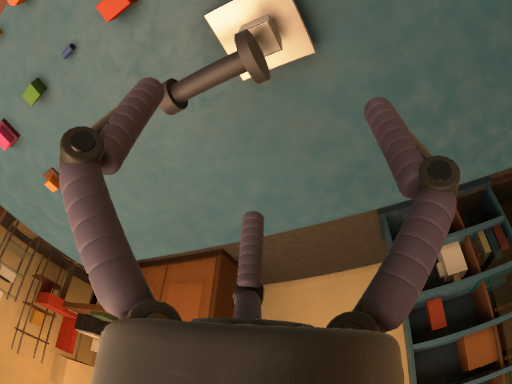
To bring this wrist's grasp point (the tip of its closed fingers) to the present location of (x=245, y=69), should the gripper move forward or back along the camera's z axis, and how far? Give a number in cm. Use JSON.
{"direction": "forward", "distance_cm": 8.9}

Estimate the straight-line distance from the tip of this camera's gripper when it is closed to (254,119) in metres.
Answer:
0.280

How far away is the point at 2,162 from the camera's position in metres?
0.481

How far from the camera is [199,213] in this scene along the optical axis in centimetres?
58.3

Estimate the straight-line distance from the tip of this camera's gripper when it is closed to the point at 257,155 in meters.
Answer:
0.323

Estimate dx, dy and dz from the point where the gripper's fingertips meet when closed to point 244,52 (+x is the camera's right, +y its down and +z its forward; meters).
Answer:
(-0.011, -0.089, 0.065)

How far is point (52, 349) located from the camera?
103.47 inches

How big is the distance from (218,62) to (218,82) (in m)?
0.019

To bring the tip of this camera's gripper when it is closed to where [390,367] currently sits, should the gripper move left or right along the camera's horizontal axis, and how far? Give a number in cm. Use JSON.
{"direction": "right", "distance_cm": 2.3}

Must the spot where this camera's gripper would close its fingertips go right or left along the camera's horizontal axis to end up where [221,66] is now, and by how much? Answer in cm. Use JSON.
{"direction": "left", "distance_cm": 3.3}

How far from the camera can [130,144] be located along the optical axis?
8.0cm

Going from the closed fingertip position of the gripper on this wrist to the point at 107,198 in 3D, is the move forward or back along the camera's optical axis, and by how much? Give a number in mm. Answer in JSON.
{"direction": "back", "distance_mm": 65}

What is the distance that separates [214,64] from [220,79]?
0.60 inches

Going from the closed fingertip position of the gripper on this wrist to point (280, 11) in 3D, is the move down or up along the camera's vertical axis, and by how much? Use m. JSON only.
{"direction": "up", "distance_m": 0.178}

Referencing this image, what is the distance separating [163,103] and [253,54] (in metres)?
0.099

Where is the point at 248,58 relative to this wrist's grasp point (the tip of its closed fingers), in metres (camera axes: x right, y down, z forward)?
(-0.008, -0.084, 0.066)

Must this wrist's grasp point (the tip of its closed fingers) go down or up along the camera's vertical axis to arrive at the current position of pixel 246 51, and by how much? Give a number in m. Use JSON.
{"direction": "up", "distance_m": 0.090}

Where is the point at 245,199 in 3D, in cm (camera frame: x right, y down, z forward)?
(-2.1, 1.5, 53.8)

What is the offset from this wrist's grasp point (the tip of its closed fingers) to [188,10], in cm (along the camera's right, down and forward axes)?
(-8.6, -20.3, 14.1)

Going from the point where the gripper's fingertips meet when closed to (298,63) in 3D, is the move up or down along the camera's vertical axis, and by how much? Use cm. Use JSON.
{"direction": "up", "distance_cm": 14.8}
